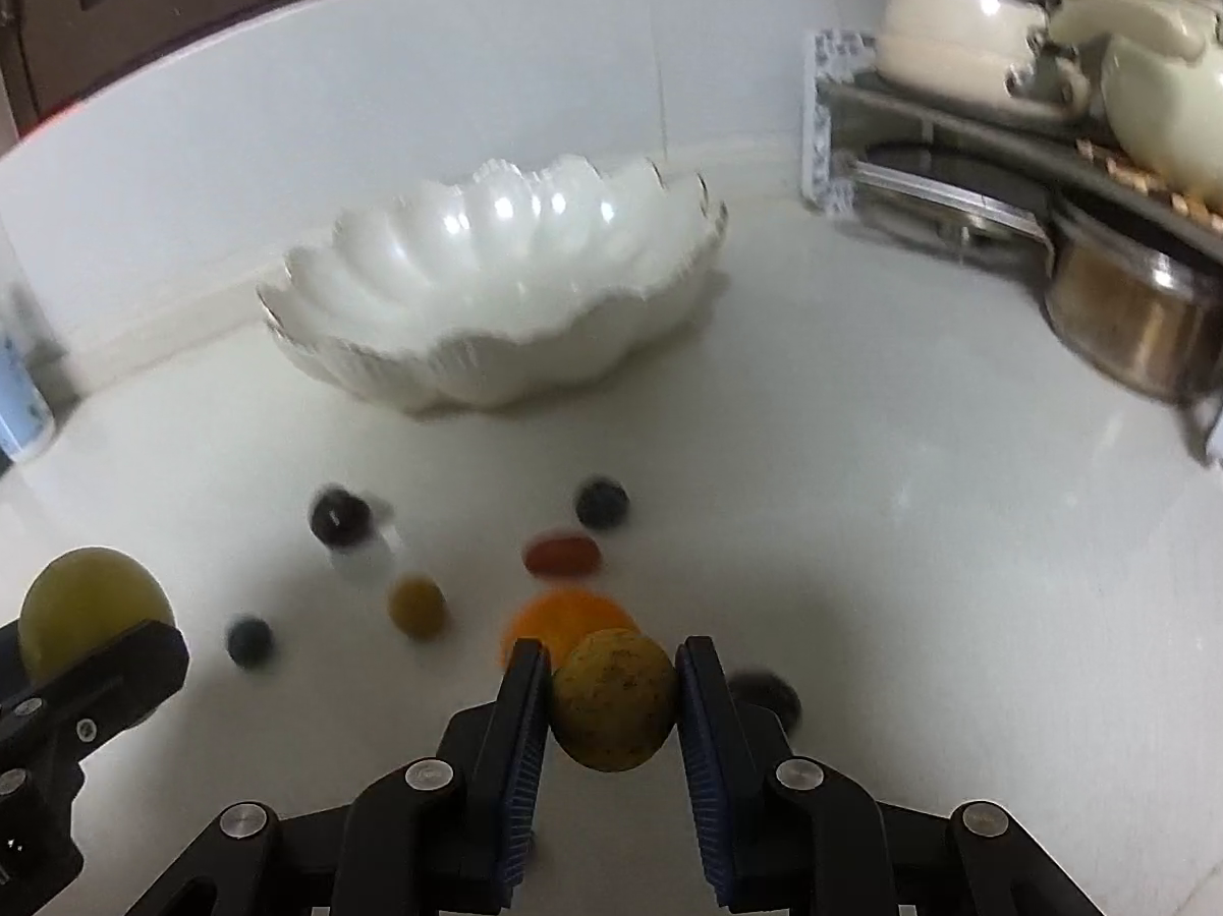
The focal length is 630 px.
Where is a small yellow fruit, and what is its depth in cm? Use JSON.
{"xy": [616, 680], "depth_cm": 10.5}
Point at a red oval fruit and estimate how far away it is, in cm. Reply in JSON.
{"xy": [565, 552], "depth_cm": 23.8}
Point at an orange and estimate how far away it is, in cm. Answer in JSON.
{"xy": [565, 616], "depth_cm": 18.9}
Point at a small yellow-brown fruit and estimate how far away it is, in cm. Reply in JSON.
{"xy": [419, 612], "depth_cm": 21.9}
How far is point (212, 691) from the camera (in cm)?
21.3
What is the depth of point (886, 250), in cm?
44.4
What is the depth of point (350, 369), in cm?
27.2
